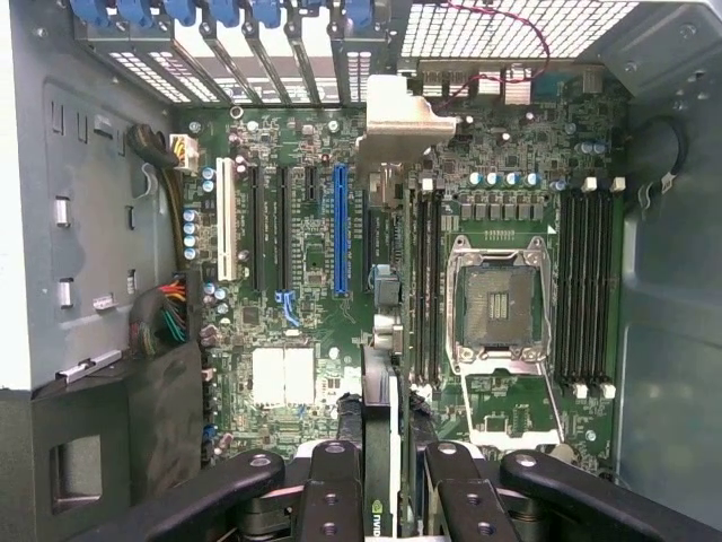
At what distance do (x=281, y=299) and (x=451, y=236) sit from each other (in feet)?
0.432

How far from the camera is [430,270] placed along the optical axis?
1.064 ft

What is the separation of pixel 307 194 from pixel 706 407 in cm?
27.4

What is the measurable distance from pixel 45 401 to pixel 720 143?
1.157 ft

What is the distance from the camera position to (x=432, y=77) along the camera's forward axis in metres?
0.300

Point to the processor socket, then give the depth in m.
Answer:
[495, 304], 0.326 m

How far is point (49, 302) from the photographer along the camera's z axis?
19.7 centimetres

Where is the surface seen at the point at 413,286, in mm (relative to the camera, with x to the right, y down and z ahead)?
(39, 7, 325)

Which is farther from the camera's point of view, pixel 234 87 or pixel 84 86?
pixel 234 87

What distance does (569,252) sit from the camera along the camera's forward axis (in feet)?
1.056

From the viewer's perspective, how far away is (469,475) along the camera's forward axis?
9.3 centimetres

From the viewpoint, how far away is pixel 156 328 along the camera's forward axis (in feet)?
0.893

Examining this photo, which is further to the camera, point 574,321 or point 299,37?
point 574,321

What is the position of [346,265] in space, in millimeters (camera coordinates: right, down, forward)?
(-10, -7, 324)

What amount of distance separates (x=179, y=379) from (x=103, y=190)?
0.392ft

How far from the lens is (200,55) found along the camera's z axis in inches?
9.20

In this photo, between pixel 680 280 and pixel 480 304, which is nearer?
pixel 680 280

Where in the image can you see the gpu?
(381, 339)

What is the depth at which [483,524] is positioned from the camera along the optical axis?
0.245 ft
